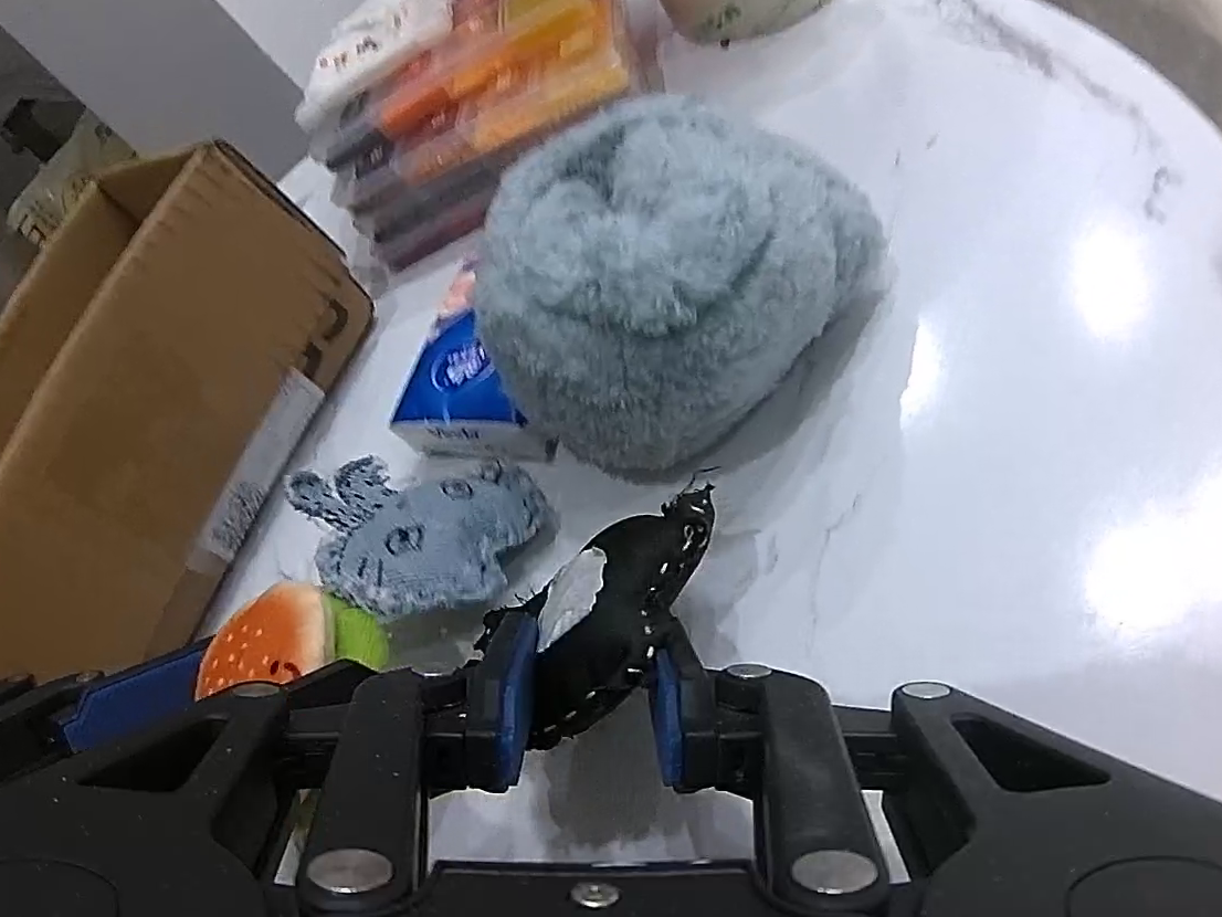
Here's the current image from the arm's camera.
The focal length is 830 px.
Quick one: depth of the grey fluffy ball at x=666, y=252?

About 158 mm from the camera.

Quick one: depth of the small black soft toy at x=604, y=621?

About 132 mm from the camera.

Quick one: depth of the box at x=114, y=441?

About 233 mm from the camera.

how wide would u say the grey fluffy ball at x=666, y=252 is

It's about 86 mm across.

